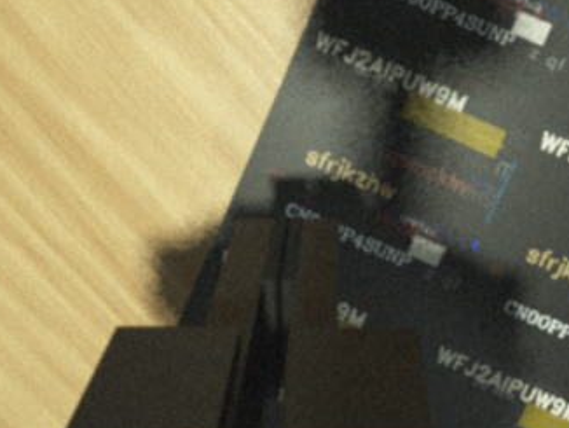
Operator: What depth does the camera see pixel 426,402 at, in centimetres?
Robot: 8.9 cm
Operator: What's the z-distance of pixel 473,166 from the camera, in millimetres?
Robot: 192 mm
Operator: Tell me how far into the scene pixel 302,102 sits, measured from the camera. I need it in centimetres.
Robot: 19.4 cm
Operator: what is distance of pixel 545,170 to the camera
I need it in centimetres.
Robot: 19.0 cm
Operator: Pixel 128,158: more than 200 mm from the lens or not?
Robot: yes
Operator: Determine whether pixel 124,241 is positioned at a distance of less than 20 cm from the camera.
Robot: no
